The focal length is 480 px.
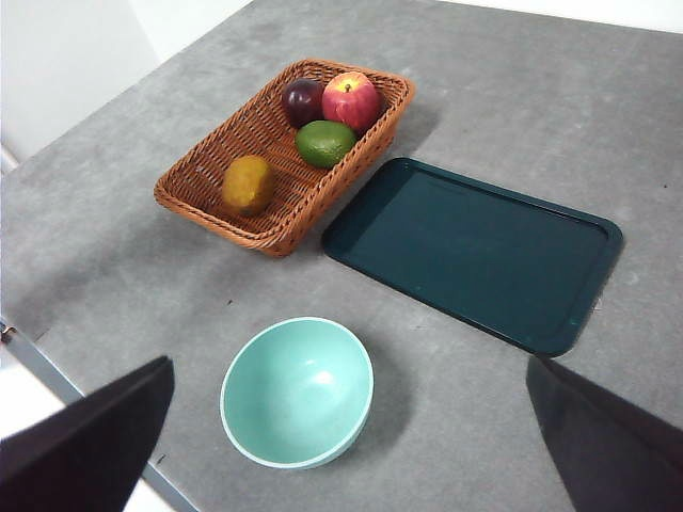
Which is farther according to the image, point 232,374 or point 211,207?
point 211,207

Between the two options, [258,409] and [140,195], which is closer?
[258,409]

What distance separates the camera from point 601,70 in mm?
619

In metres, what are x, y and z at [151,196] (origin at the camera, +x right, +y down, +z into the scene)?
(-0.260, -0.076, 0.630)

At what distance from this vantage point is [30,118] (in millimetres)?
1335

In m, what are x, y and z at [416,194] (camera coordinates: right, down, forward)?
(0.075, -0.068, 0.540)

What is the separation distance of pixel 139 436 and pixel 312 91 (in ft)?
1.762

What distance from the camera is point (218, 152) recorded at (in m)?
0.584

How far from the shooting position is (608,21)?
680mm

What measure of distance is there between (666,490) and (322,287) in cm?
42.2

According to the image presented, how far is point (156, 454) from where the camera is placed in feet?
1.357

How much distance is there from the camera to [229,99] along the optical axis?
74.0cm

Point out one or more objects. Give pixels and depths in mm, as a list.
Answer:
- green fruit [326,143]: 541 mm
- dark green rectangular tray [475,251]: 478 mm
- red apple [351,99]: 554 mm
- dark purple fruit [304,101]: 587 mm
- yellowish fruit [248,184]: 526 mm

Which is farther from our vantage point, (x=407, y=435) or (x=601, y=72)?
(x=601, y=72)

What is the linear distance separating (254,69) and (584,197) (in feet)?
1.783

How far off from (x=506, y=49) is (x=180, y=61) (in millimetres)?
542

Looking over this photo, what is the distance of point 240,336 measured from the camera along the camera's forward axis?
0.472m

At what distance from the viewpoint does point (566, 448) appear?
0.341 feet
